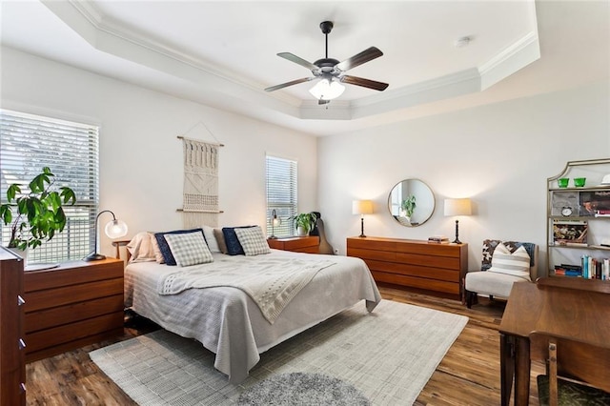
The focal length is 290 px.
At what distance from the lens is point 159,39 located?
2.98 metres

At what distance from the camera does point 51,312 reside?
8.17ft

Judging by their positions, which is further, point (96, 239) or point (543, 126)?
point (543, 126)

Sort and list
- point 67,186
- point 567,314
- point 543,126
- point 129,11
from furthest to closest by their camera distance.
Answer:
point 543,126 → point 67,186 → point 129,11 → point 567,314

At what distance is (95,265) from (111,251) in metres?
0.66

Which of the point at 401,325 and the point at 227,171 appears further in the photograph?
the point at 227,171

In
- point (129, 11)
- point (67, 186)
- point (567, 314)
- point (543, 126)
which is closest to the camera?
point (567, 314)

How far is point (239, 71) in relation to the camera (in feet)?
12.3

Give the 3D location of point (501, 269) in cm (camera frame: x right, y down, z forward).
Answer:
(245, 83, 366)

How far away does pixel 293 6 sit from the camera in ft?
8.16

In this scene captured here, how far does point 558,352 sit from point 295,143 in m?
5.13

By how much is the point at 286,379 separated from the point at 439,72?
3.86m

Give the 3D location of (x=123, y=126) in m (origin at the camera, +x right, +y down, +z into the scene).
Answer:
(-2.13, -0.90, 3.44)

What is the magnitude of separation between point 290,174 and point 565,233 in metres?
4.16

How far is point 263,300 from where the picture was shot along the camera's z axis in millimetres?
2258

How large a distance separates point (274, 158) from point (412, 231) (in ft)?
8.90

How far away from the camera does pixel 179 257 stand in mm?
3088

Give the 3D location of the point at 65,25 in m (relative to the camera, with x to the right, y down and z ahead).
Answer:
(-1.93, -1.43, 2.36)

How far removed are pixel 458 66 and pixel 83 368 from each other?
15.9 ft

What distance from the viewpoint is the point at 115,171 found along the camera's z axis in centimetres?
337

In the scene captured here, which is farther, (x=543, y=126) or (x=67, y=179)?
(x=543, y=126)

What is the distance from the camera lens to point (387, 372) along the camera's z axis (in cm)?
223

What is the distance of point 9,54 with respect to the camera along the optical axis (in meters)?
2.69
